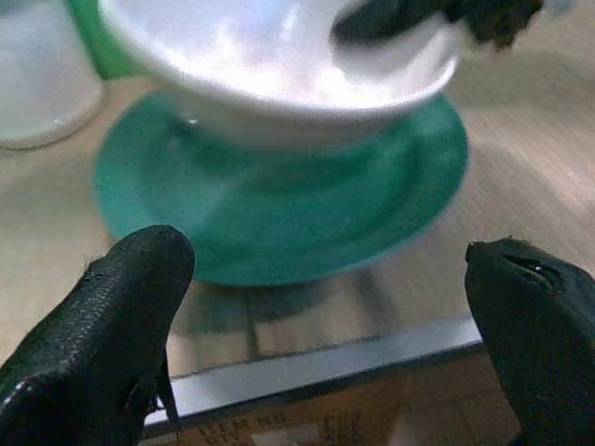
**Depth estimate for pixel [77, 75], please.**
13.0 in.

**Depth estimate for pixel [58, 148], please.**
12.6 in.

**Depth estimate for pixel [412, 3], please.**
7.6 in.

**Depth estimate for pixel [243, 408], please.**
7.5 in.

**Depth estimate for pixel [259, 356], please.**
7.8 in.

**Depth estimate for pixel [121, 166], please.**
10.1 in.

